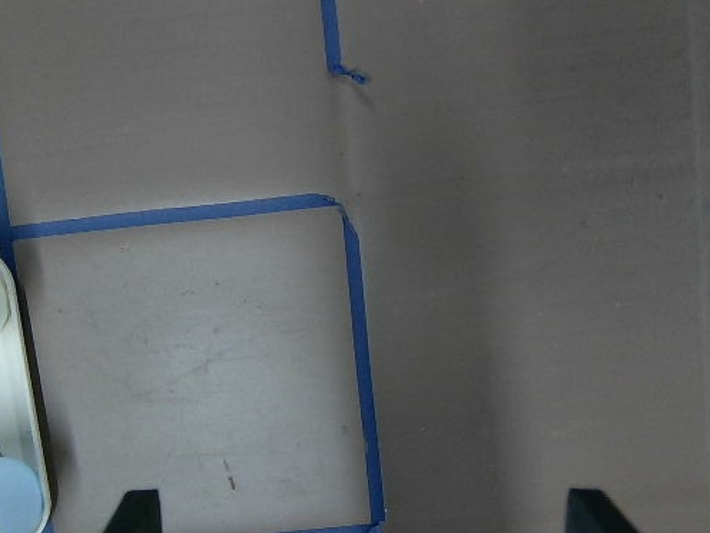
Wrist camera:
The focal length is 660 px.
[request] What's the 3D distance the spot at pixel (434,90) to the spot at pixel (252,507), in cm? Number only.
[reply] 32.1
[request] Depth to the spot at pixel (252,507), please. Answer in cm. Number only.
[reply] 47.8
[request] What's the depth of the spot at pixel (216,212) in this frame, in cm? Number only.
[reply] 45.6
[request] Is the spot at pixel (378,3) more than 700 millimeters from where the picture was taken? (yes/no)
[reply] no
